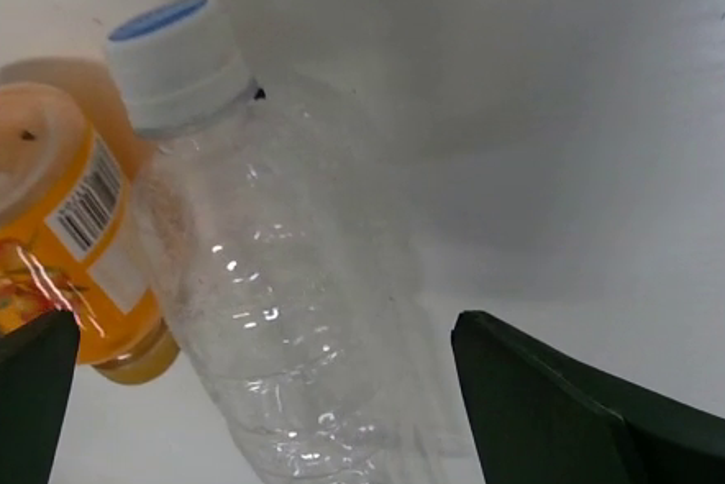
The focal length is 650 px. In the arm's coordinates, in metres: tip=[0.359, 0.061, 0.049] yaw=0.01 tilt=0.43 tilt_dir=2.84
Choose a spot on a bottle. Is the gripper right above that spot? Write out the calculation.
Bottle: pixel (7, 194)
Where the gripper would land: (349, 171)
Error right in the picture ≈ -0.075 m
Error up in the picture ≈ 0.011 m (measured parallel to the ground, though from here the point appears below the landing spot)
Picture right, in the arm's axes = (cos(yaw), sin(yaw)) = (cos(0.01), sin(0.01)) = (1.000, 0.010)
Picture up, in the arm's axes = (-sin(yaw), cos(yaw)) = (-0.010, 1.000)
Move = error right × picture right + error up × picture up = -0.075 × (1.000, 0.010) + 0.011 × (-0.010, 1.000) = (-0.075, 0.010) m
Goal = tip + move = (0.359, 0.061) + (-0.075, 0.010) = (0.284, 0.071) m
Length of the move = √((-0.075)² + 0.010²) = 0.076 m
Lined up (within 0.02 m)? 0.076 ≥ 0.02, so no
